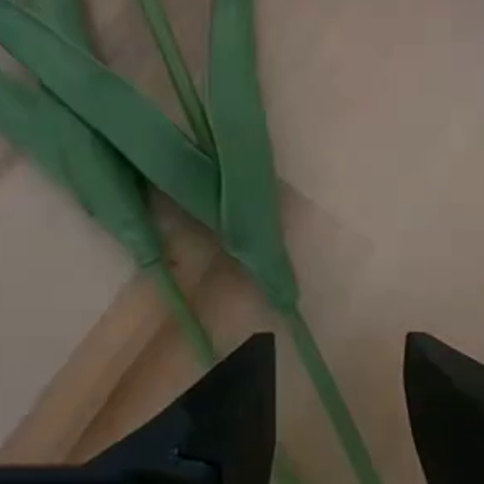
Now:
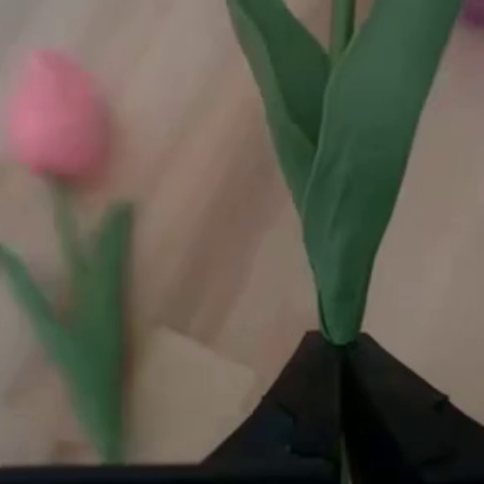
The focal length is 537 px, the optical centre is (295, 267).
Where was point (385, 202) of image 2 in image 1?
moved
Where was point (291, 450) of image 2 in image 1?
on the gripper
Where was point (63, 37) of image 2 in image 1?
out of view
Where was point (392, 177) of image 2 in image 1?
moved
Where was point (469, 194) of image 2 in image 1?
out of view
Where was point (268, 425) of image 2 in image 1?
on the gripper
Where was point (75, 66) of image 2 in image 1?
out of view
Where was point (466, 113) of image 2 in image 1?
out of view
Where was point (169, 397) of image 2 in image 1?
[43, 232]
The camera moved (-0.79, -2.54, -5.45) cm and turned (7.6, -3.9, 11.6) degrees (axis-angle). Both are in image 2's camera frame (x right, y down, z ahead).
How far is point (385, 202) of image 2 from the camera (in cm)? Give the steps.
Match in image 1: it moved, so can't triangulate
Depth by eye ~ 10.1 cm
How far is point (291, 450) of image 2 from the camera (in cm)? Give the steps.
Match in image 1: it moves with the camera, so can't triangulate
Depth by eye ~ 6.1 cm
